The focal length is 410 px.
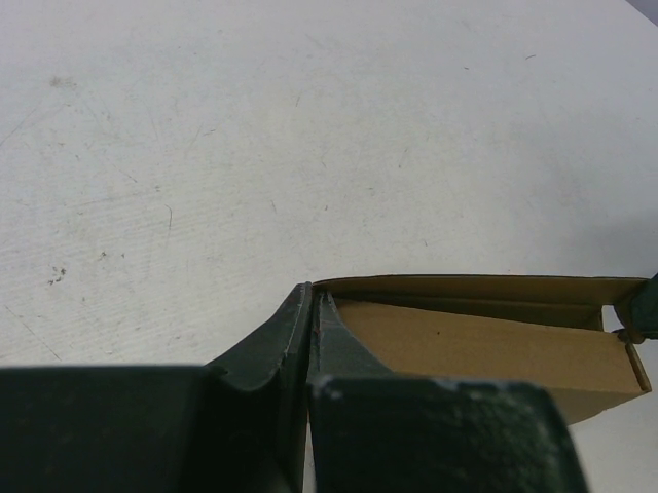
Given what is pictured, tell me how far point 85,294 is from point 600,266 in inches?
12.79

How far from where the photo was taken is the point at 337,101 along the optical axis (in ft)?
1.068

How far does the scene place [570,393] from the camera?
6.18 inches

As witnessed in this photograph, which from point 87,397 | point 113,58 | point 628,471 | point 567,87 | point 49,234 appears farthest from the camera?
point 567,87

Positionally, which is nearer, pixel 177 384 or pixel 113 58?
pixel 177 384

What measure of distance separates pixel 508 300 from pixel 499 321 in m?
0.015

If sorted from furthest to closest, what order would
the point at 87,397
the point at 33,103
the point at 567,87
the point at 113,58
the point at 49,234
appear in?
the point at 567,87
the point at 113,58
the point at 33,103
the point at 49,234
the point at 87,397

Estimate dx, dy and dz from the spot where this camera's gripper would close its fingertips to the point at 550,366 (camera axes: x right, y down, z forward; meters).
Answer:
(0.093, 0.028, 0.008)

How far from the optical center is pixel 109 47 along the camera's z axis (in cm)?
33.0

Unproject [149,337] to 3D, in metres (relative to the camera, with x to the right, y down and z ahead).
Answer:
(-0.096, 0.047, 0.219)

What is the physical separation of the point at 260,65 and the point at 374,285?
0.256 metres

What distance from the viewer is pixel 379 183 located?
287 millimetres

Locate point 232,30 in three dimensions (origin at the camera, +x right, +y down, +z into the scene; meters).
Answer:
(-0.084, -0.197, 0.358)

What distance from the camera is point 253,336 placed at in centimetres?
9.7

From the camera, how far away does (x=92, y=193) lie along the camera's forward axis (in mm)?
260

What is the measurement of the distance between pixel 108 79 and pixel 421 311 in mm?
301

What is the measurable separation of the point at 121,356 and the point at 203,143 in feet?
0.511

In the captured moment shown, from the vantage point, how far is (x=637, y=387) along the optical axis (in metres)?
0.151

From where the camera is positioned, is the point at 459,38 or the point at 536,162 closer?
the point at 536,162

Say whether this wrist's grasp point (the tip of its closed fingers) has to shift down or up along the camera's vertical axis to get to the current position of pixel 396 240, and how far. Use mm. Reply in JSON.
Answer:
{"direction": "up", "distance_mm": 24}

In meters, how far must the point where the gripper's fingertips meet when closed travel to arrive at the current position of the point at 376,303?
0.031

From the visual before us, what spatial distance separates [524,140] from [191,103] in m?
0.265

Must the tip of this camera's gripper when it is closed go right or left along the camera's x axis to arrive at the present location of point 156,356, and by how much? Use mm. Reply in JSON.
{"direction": "left", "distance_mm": 86}

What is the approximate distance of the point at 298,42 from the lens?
0.359 meters

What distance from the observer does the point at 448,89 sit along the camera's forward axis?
34.7cm

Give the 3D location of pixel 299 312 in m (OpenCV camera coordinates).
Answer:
(-0.008, 0.017, 0.114)

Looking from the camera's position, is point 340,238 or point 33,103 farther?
point 33,103
